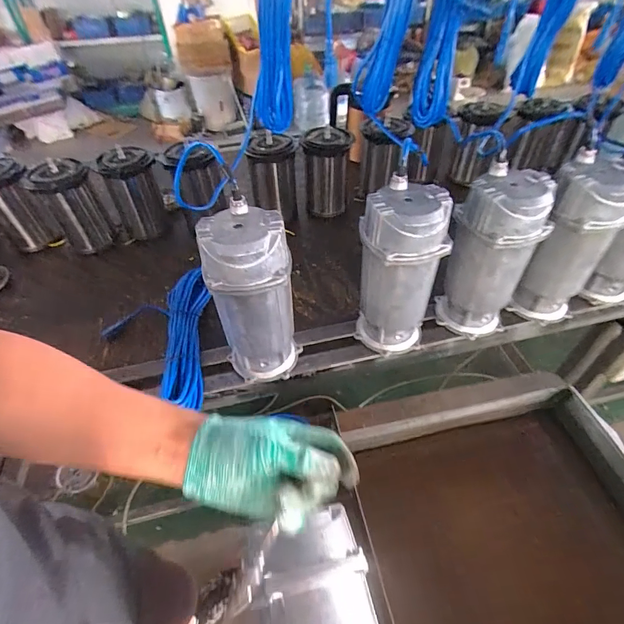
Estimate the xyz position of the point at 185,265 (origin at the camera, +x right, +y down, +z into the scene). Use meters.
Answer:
(-0.339, -0.125, 1.005)

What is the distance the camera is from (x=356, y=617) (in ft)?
1.217

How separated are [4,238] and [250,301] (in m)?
0.879

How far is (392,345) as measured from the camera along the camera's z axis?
2.387ft

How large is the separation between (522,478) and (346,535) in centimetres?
41.1

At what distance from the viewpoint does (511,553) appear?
0.644 meters

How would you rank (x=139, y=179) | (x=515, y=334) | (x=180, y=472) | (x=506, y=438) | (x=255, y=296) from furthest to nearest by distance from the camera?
(x=139, y=179), (x=515, y=334), (x=506, y=438), (x=255, y=296), (x=180, y=472)

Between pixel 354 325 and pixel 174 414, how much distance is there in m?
0.488

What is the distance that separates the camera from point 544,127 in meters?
1.088

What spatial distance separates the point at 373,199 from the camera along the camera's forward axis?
0.571 metres

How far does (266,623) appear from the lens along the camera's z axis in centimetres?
38.0

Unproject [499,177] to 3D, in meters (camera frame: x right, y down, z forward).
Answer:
(0.303, -0.218, 0.608)

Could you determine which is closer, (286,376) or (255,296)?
(255,296)

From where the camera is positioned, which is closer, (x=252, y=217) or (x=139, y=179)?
(x=252, y=217)

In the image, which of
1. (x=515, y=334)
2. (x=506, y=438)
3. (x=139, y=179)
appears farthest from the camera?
(x=139, y=179)

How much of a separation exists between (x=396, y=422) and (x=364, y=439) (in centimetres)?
6.2

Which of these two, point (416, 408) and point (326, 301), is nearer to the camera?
point (416, 408)

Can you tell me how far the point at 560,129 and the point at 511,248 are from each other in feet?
2.557

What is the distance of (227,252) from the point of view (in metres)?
0.505

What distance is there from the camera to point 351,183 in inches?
47.86

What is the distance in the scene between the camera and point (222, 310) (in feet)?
1.887

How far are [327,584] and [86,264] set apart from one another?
3.344ft

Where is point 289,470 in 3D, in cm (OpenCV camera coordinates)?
(-2.0, 13.9, 33.0)
